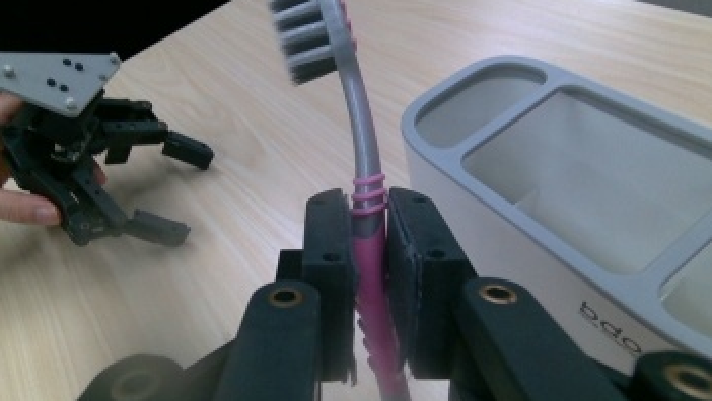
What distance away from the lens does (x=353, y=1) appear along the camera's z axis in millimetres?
512

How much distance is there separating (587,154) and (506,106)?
4.3 cm

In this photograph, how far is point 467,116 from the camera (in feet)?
0.72

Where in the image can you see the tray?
[508,209]

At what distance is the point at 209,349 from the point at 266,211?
0.354ft

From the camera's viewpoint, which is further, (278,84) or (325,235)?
(278,84)

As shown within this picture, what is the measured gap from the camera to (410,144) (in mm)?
188

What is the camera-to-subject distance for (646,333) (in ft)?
0.43

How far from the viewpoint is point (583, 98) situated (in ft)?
0.64

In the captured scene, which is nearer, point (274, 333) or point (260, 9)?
point (274, 333)

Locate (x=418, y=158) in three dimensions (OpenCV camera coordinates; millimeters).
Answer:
(26, -18, 188)

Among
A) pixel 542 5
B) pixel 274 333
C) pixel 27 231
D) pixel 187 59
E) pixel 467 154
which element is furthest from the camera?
pixel 187 59

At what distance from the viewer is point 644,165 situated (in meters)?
0.19

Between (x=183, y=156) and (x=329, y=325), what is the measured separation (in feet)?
1.04

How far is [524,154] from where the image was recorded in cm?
21.9

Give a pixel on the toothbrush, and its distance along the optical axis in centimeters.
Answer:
(362, 161), 9.7 centimeters

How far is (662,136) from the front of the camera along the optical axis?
6.95 inches

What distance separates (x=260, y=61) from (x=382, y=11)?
14.5 centimetres

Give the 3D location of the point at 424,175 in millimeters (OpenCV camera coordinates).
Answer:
(30, -11, 194)
